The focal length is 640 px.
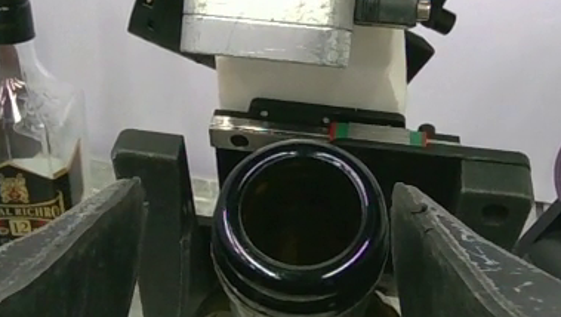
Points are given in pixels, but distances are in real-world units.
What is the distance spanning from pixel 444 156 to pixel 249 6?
7.2cm

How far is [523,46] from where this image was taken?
0.598 meters

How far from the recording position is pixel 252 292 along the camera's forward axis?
0.337ft

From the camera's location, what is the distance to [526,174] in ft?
0.603

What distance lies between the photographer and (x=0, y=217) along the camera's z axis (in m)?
0.393

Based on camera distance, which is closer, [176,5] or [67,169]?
[176,5]

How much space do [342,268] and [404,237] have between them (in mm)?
36

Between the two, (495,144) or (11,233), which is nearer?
(11,233)

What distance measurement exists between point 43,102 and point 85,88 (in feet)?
1.285

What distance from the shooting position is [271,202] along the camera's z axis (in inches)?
4.50

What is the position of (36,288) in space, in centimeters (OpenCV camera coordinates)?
(-3.3, 1.7, 8.8)

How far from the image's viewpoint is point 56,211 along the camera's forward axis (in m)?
0.394

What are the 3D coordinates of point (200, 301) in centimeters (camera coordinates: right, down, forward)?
(-2.6, 4.6, 21.3)

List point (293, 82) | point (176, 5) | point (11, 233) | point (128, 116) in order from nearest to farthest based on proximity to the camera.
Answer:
point (293, 82)
point (176, 5)
point (11, 233)
point (128, 116)

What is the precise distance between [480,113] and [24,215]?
44.1cm

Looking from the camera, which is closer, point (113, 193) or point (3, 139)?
point (113, 193)

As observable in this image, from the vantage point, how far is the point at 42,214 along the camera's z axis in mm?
393

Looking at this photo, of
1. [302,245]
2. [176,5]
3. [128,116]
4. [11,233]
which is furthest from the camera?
[128,116]

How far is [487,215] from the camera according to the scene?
0.606ft

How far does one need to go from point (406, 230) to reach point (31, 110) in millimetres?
297

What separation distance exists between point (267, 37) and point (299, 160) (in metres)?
0.052

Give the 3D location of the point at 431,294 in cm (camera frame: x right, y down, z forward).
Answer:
(2.6, 2.3, 11.0)

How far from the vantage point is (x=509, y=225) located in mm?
186
